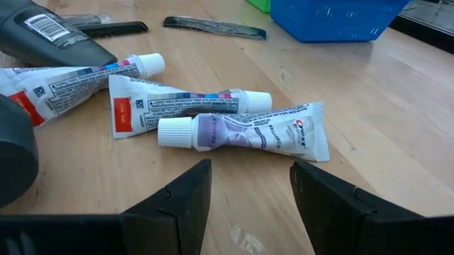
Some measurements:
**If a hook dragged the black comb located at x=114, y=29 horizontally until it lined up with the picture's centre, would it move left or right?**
Right.

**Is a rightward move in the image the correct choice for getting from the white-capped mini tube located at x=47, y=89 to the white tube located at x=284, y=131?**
Yes.

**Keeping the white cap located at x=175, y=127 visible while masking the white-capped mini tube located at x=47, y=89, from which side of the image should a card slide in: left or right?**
Left.

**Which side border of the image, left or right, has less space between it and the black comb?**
Left.

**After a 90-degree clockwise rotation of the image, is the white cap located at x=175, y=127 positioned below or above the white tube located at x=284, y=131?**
Above.

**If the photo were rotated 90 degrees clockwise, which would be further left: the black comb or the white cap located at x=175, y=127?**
The white cap.

